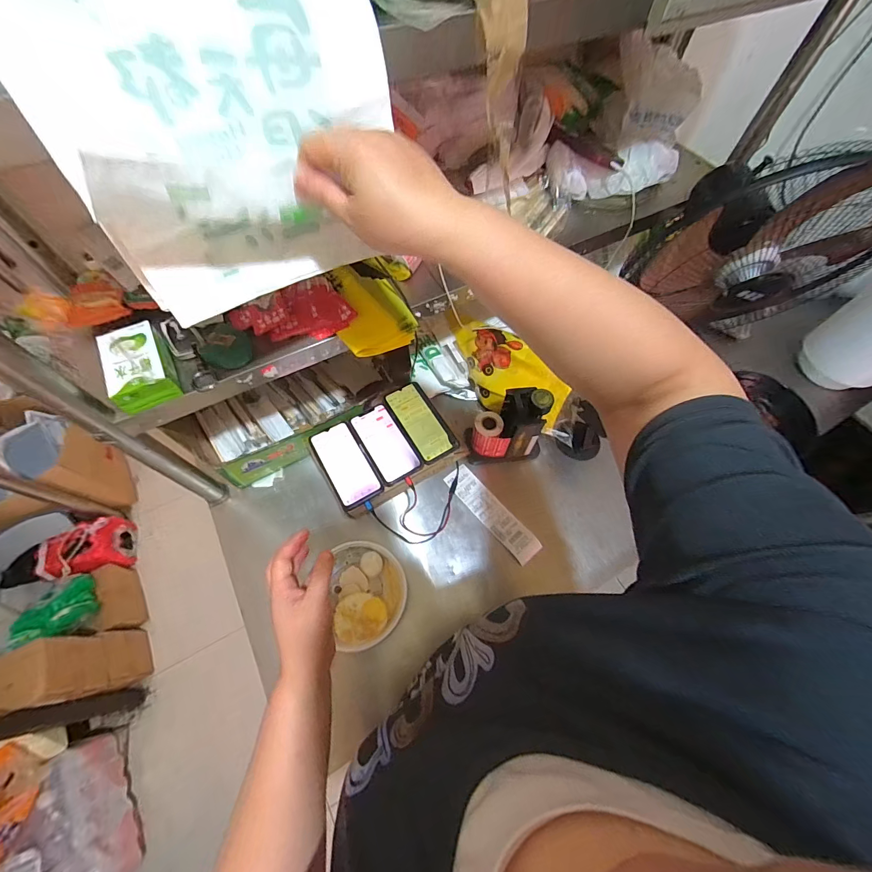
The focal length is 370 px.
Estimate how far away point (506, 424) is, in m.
0.692
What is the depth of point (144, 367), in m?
0.457
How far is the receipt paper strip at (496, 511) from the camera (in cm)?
73.3
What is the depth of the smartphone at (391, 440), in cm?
69.2
